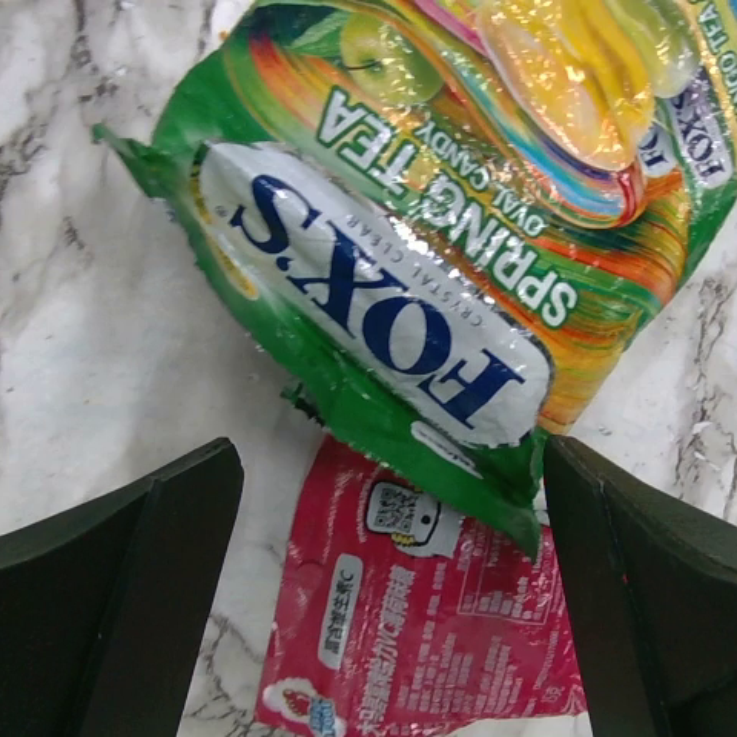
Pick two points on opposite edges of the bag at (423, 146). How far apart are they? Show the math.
Real span: about 12.2 cm
Endpoints: (234, 31), (671, 297)
Span in the image = sqrt((671 - 234)^2 + (297 - 31)^2) = 512 px
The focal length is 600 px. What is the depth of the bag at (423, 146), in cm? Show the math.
Distance from the camera = focal length * real span / span in the image = 600 * 12.2 / 512 = 14.3 cm
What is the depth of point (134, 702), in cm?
9.3
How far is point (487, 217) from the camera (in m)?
0.13
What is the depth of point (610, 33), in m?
0.14
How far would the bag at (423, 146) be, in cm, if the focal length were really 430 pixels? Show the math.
Distance from the camera = focal length * real span / span in the image = 430 * 12.2 / 512 = 10.2 cm
